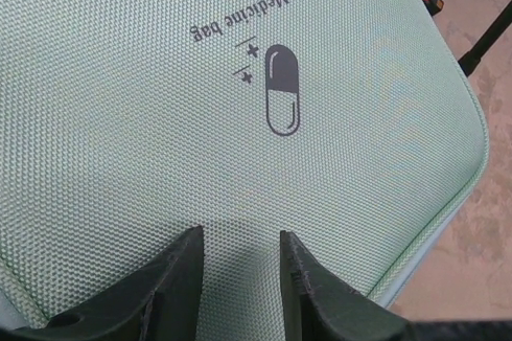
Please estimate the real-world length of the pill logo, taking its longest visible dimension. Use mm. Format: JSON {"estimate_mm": 40}
